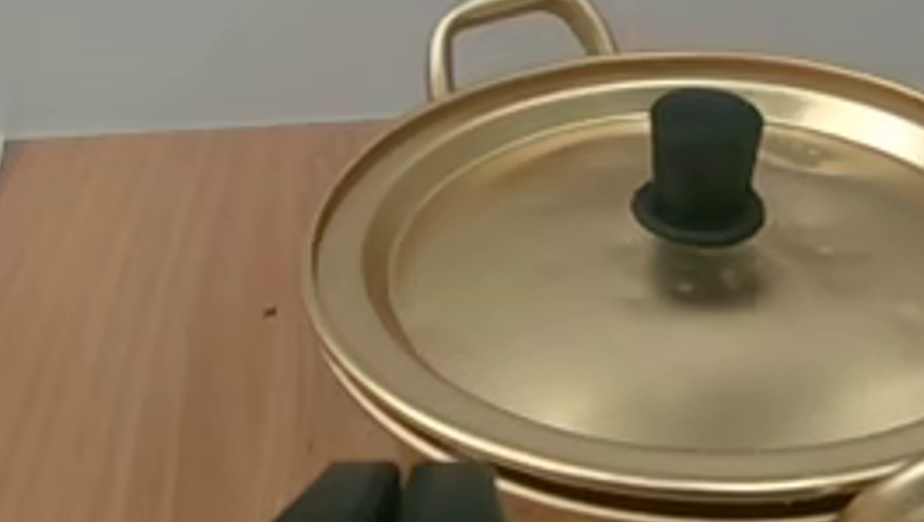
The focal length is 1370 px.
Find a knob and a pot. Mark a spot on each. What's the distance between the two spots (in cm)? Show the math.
Knob: pixel (694, 201), depth: about 27.6 cm
Pot: pixel (764, 324), depth: about 25.8 cm
Offset in the image plane: about 2.6 cm
Depth offset = 27.6 - 25.8 = 1.8 cm
Total distance = sqrt(offset in the image plane^2 + depth offset^2) = sqrt(2.6^2 + 1.8^2) = 3.2 cm
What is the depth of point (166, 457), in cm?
34.0
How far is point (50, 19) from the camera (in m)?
0.463
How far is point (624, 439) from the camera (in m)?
0.235
